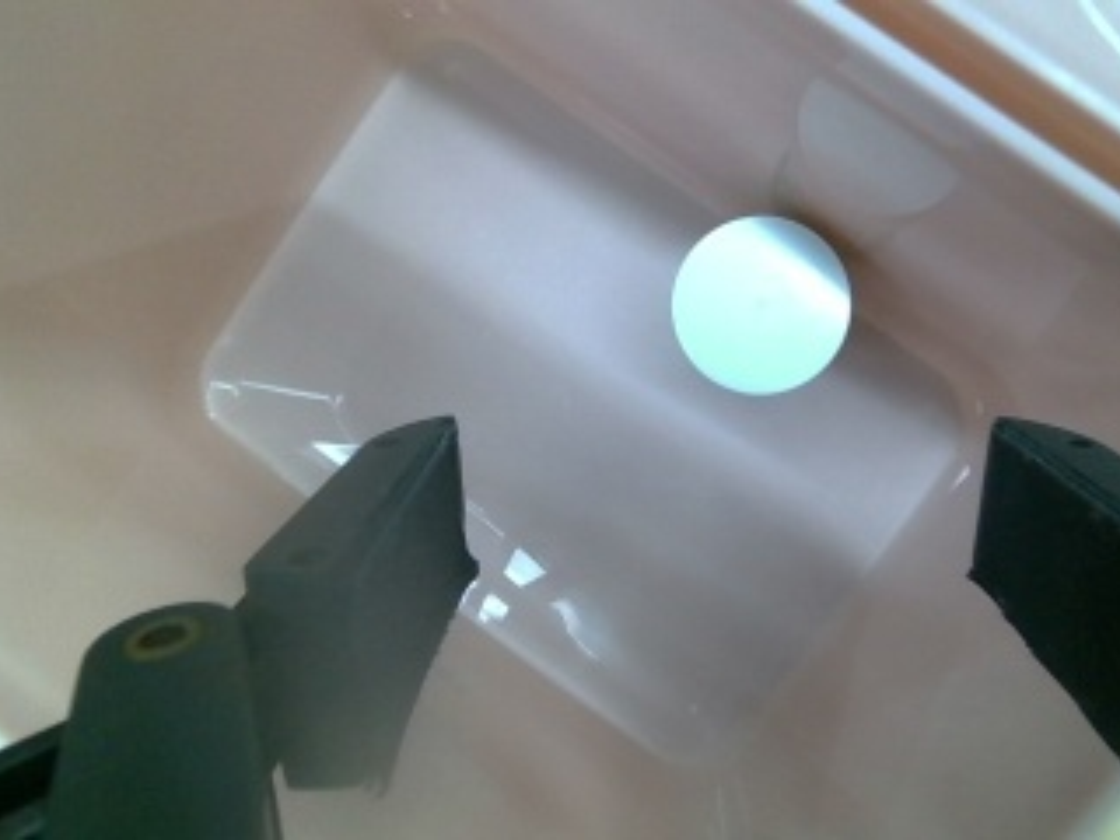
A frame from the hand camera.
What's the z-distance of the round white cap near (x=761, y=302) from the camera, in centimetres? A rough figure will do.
17cm
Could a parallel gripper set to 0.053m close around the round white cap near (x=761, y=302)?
Yes
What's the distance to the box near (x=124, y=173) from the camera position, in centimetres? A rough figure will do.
18cm
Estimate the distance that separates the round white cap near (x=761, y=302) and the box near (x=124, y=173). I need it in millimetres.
151mm
